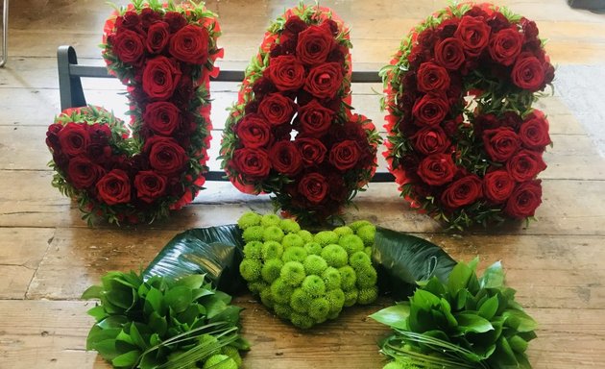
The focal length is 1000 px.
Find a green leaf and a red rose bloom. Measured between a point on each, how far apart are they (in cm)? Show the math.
Green leaf: pixel (393, 315), depth ≈ 131.3 cm
Red rose bloom: pixel (190, 44), depth ≈ 141.4 cm
Offset across the image ≈ 46.2 cm
Depth offset = 141.4 − 131.3 = 10.1 cm
Distance = √(offset across the image² + depth offset²) = √(46.2² + 10.1²) = 47.3 cm
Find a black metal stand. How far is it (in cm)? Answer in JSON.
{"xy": [91, 71], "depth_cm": 152.6}
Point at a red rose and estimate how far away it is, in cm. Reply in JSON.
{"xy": [160, 78], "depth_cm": 142.2}
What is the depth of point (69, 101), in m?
1.558
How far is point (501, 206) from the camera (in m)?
1.520
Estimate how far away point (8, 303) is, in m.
1.386
